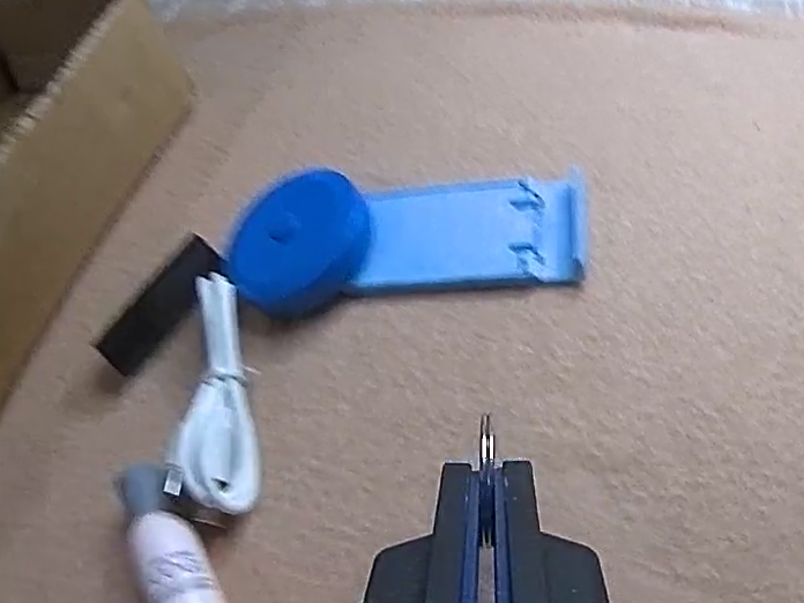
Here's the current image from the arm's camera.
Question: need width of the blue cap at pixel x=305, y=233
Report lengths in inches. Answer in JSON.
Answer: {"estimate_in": 2}

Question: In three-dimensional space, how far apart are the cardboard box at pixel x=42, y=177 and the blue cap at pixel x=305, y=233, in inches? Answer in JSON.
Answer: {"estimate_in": 4}

